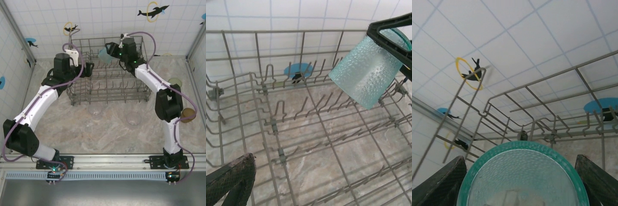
In the tool frame, the teal cup at x=367, y=72 is offset from the fingertips by 1.5 inches right, 0.4 inches up and 5.4 inches forward.
Lining up the fingers on the rack at x=283, y=33 means moving them 4.9 inches left and 1.5 inches up.
Seen from the camera, the rack at x=283, y=33 lies at a depth of 15.8 inches.
